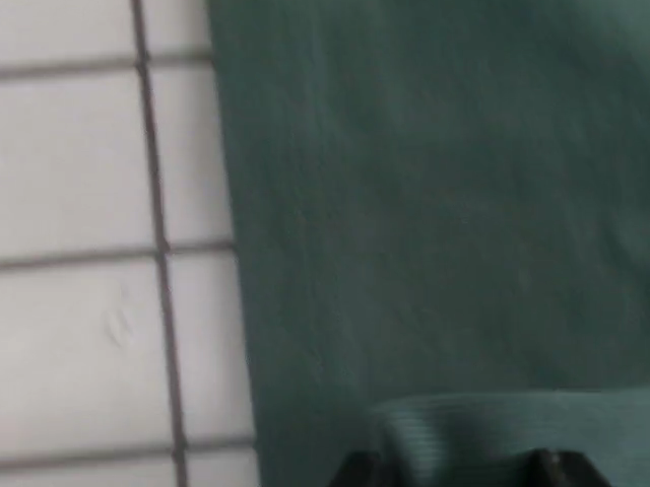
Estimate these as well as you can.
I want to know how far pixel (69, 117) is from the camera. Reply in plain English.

The range from the camera to pixel (69, 117) is 0.219 m.

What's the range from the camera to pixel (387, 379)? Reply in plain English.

Measured from the camera, pixel (387, 379) is 0.203 m away.

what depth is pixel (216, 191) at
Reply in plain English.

From the lens, pixel (216, 191) is about 0.214 m away.

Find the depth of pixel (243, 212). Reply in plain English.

Seen from the camera, pixel (243, 212) lies at a depth of 0.215 m.

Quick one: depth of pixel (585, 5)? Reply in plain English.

The depth of pixel (585, 5) is 0.208 m.

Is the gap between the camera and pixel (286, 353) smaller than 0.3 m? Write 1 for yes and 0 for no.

1

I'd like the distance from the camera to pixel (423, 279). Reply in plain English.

As far as I can tell, pixel (423, 279) is 0.205 m from the camera.

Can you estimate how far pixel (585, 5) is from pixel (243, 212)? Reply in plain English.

A straight line from pixel (243, 212) to pixel (585, 5) would be 0.092 m long.

